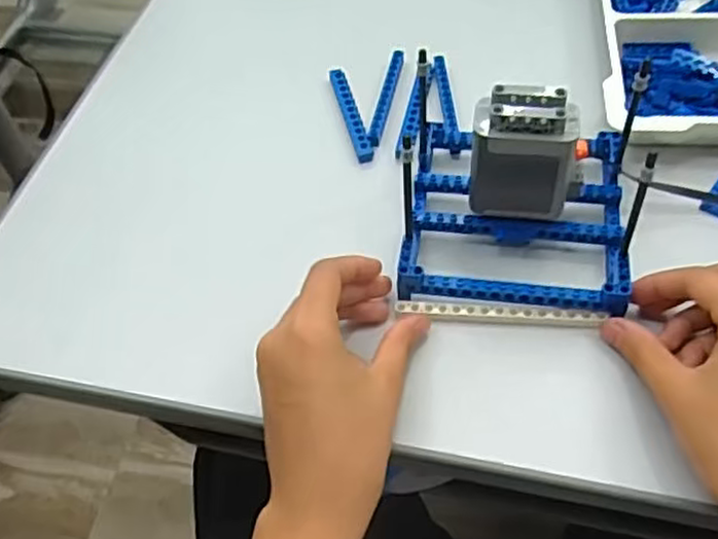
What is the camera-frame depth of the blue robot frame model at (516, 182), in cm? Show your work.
Edges: (523, 84), (523, 322)
Physical size parallel to the image plane ≈ 13.5 cm
Size in the image = 322 - 84 = 238 px
Focal length ≈ 720 px
Distance = focal length × physical size / size in the image = 720 × 13.5 / 238 = 40.8 cm
